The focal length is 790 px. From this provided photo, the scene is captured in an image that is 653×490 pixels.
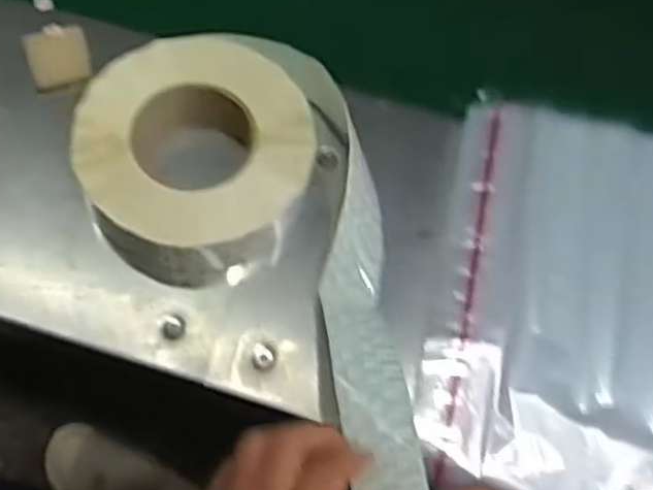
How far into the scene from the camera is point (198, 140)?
0.517 m

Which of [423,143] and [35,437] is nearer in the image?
[423,143]

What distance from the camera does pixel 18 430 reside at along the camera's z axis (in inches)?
42.50

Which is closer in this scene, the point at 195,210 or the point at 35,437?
the point at 195,210

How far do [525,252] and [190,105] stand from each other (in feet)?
0.790

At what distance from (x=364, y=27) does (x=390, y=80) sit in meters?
0.055

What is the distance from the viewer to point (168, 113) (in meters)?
0.516

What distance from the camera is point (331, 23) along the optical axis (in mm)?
737

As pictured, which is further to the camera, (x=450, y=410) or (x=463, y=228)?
(x=463, y=228)

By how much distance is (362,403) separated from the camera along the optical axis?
443 mm

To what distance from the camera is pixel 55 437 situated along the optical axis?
42.32 inches

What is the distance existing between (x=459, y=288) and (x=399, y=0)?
11.58 inches

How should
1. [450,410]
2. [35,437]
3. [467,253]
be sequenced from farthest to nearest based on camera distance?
[35,437] > [467,253] > [450,410]

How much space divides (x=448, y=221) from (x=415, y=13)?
23.1 cm

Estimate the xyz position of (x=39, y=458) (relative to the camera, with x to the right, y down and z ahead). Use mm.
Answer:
(-402, 300, 1077)

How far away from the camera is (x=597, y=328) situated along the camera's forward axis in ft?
1.710

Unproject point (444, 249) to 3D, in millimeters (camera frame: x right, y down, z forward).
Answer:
(76, 3, 530)

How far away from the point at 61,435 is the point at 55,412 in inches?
1.34

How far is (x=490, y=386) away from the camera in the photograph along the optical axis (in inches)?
19.55

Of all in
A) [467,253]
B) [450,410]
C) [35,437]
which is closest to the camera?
[450,410]

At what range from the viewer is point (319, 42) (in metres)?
0.747

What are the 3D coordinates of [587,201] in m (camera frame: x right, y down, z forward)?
(0.173, -0.029, 0.554)

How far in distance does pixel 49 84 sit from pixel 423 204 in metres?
0.279
